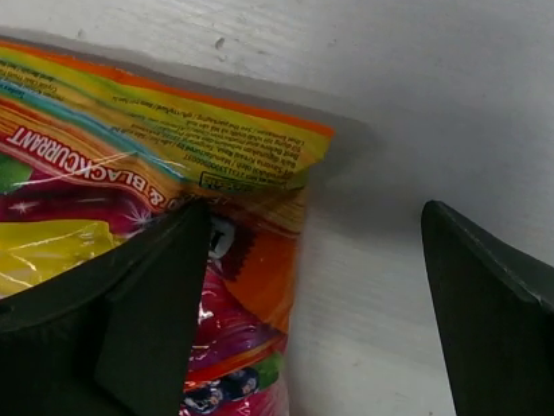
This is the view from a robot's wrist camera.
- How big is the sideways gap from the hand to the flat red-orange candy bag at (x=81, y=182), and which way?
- Measured left/right from the fingertips, the flat red-orange candy bag at (x=81, y=182) sits 2.4 in to the left.
